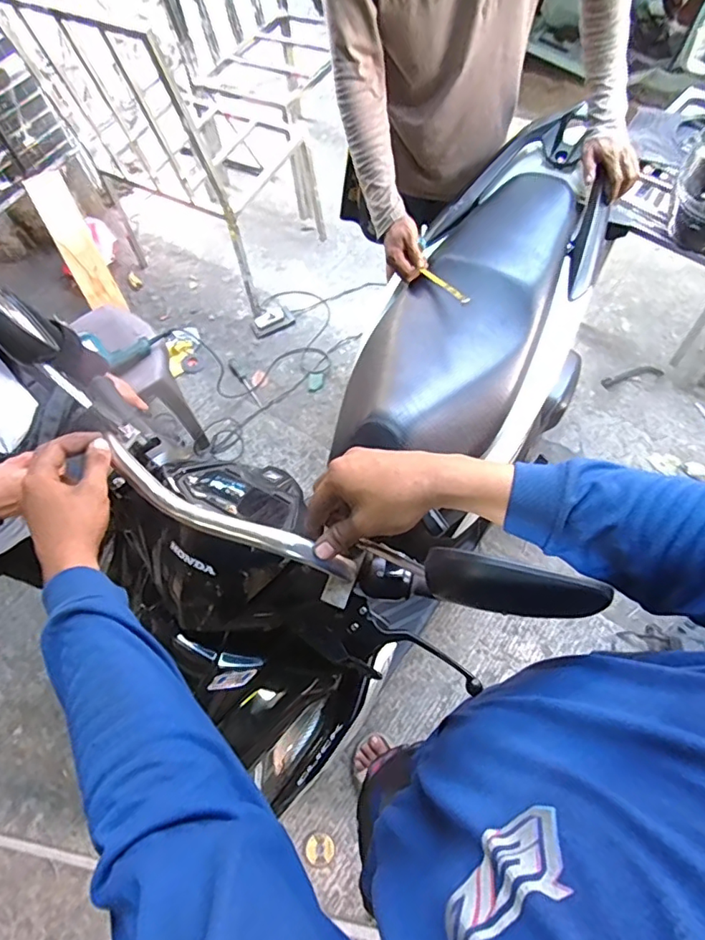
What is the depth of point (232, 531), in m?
0.495
